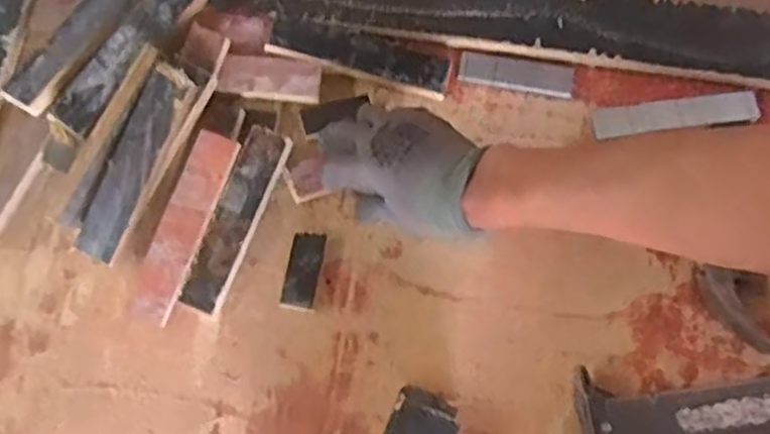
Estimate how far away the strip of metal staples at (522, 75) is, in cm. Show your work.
Edges: (459, 65), (573, 84)
Actual size: about 10.4 cm
Apparent size = sqrt((573 - 459)^2 + (84 - 65)^2) = 116 px
Focal length: about 690 px
Distance = focal length * actual size / apparent size = 690 * 10.4 / 116 = 61.9 cm
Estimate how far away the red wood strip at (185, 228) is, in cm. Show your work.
Edges: (221, 135), (144, 318)
Actual size: about 16.4 cm
Apparent size = sqrt((221 - 144)^2 + (318 - 135)^2) = 199 px
Distance = focal length * actual size / apparent size = 690 * 16.4 / 199 = 56.9 cm
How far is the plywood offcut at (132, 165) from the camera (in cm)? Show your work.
Edges: (172, 83), (88, 254)
Actual size: about 15.9 cm
Apparent size = sqrt((172 - 88)^2 + (254 - 83)^2) = 191 px
Distance = focal length * actual size / apparent size = 690 * 15.9 / 191 = 57.4 cm
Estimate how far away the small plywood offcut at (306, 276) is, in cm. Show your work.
Edges: (311, 233), (295, 308)
Actual size: about 6.4 cm
Apparent size = sqrt((311 - 295)^2 + (308 - 233)^2) = 77 px
Distance = focal length * actual size / apparent size = 690 * 6.4 / 77 = 57.4 cm
